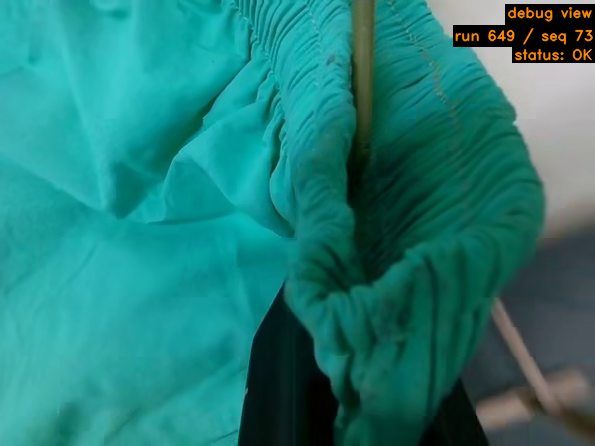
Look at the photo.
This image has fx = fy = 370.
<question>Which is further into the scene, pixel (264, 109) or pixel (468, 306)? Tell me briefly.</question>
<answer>I think pixel (264, 109).</answer>
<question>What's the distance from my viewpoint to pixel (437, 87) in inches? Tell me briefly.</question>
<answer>It's 2.9in away.</answer>
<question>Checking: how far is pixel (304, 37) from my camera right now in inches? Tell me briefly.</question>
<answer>Estimated at 3.3in.</answer>
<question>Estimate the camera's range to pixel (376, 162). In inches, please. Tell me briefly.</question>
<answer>Its depth is about 2.9in.</answer>
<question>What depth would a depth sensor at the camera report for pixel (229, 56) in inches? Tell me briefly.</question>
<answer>Around 4.1in.</answer>
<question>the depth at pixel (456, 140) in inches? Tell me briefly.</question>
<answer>The camera is 2.7in from pixel (456, 140).</answer>
